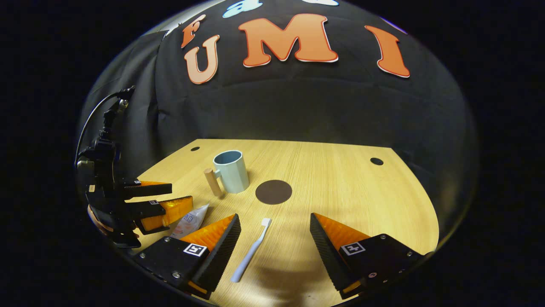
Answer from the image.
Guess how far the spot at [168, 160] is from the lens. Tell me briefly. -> About 53.7 cm from the camera.
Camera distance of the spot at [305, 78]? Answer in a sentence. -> It's 40.1 cm away.
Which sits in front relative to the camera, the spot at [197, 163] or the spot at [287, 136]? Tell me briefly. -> The spot at [197, 163].
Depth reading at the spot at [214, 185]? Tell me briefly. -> About 26.1 cm.
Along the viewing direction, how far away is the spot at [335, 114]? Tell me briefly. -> 45.0 cm.
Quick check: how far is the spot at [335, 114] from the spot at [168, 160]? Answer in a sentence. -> That's roughly 79.7 cm.
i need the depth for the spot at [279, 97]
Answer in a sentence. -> It's roughly 48.6 cm from the lens.
